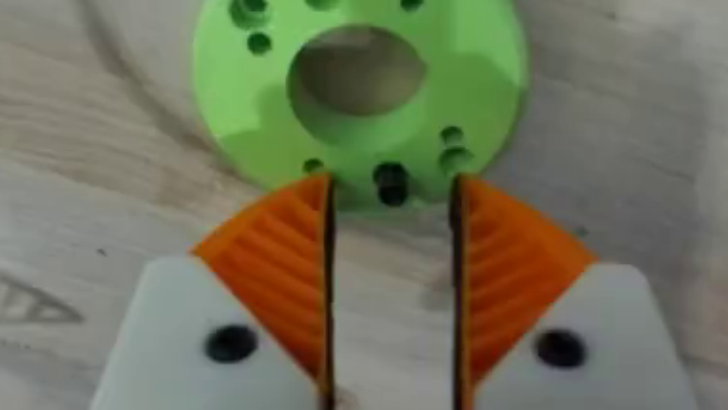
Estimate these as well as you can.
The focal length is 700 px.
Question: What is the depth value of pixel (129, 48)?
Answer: Depth: 201 mm.

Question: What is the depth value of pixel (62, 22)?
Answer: Depth: 197 mm.

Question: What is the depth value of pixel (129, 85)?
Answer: Depth: 208 mm.

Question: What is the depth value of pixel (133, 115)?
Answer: Depth: 215 mm.

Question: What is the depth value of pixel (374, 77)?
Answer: Depth: 199 mm.

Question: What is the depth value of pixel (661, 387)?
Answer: Depth: 111 mm.

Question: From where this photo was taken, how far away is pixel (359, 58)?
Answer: Roughly 196 mm.

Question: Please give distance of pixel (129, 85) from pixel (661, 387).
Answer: They're about 165 mm apart.

